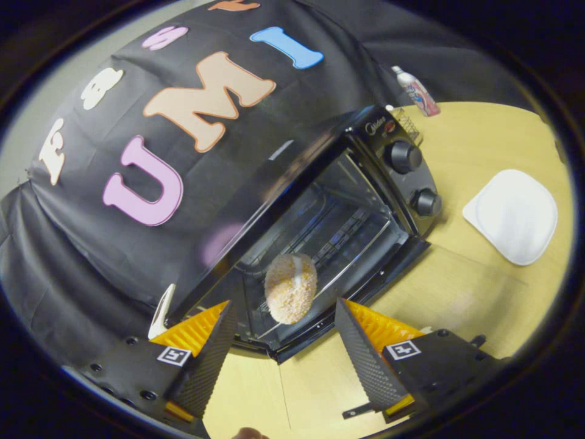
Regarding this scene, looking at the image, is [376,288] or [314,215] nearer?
[376,288]

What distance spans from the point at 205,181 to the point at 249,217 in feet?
1.642

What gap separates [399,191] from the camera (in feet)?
0.572

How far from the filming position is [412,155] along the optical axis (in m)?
0.145

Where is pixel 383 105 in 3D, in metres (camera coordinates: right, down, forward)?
(0.367, -0.527, 0.611)

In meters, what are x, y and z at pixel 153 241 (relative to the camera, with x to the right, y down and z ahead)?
(-0.495, 0.084, 0.587)

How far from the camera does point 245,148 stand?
22.01 inches

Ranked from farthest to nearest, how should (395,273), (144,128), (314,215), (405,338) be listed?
(144,128) > (314,215) > (395,273) > (405,338)

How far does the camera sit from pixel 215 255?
0.489 ft

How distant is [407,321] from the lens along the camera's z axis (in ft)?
0.569

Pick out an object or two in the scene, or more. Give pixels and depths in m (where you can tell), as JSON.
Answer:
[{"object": "toaster oven", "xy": [330, 225]}, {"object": "bottle", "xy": [417, 91]}, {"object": "food", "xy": [290, 288], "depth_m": 0.176}, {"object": "lowered door", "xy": [318, 323], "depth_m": 0.212}, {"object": "light wooden desk", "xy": [476, 292]}, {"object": "small wire basket", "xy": [406, 122]}]

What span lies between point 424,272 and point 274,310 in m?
0.188

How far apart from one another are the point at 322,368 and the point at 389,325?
180 mm

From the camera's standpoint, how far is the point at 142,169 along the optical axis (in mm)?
489

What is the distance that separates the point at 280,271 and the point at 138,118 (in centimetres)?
68.0

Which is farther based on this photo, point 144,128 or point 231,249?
point 144,128

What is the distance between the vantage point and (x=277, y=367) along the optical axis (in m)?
0.222

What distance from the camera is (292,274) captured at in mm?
183
